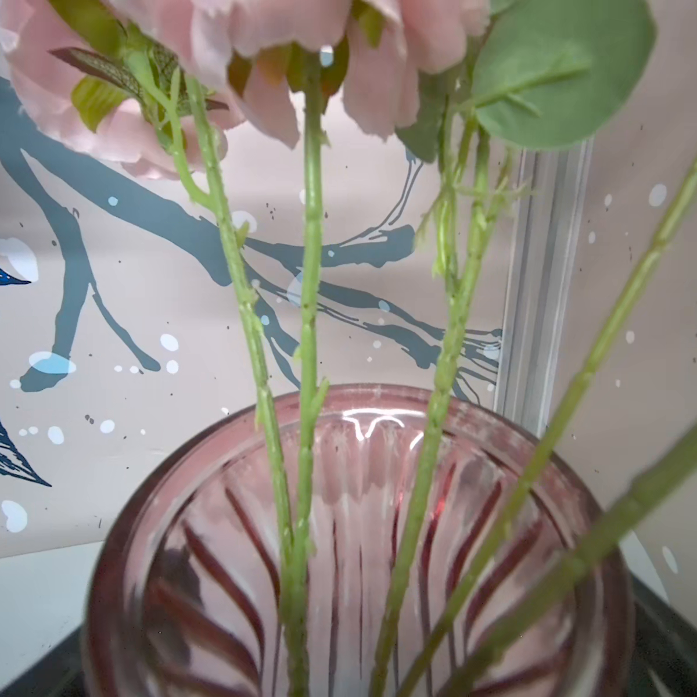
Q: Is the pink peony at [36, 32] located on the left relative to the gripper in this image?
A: yes
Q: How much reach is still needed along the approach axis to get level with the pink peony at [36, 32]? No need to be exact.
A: 7 cm in the pointing direction.
